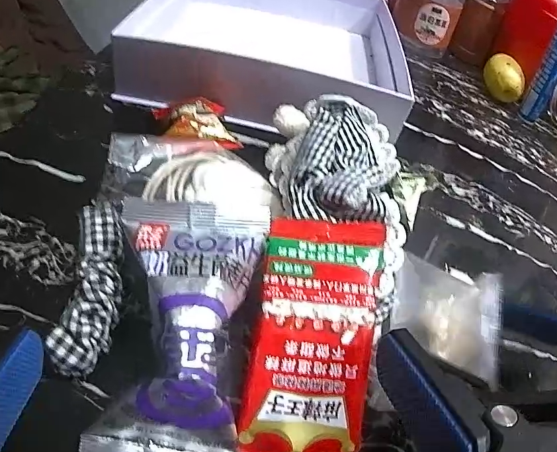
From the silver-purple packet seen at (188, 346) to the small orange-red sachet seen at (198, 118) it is 15.1 cm.
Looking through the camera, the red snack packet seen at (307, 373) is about 16.8 cm away.
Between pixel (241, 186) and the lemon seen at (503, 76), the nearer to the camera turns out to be pixel (241, 186).
